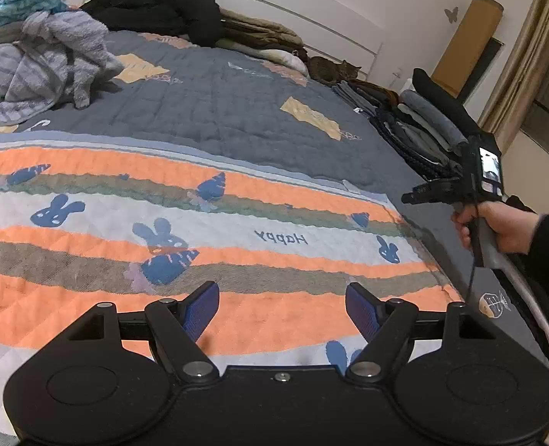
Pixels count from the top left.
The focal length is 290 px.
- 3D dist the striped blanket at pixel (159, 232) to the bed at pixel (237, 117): 36.5 cm
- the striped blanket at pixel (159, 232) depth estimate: 24.2 cm
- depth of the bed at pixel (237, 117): 53.6 cm
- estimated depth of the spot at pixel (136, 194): 26.1 cm
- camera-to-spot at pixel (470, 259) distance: 49.2 cm
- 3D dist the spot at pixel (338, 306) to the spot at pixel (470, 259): 41.9 cm
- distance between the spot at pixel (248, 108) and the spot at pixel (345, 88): 76.6 cm
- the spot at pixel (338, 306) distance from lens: 25.7 cm
